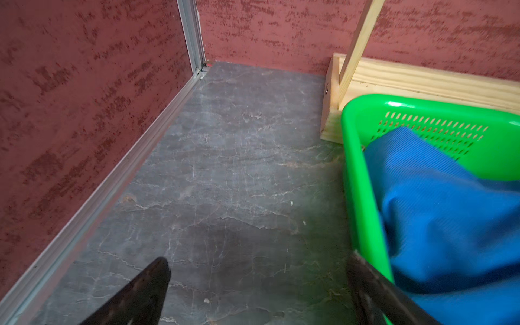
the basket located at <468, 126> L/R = right
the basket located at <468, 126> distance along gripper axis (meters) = 0.174
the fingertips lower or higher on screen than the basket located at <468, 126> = lower
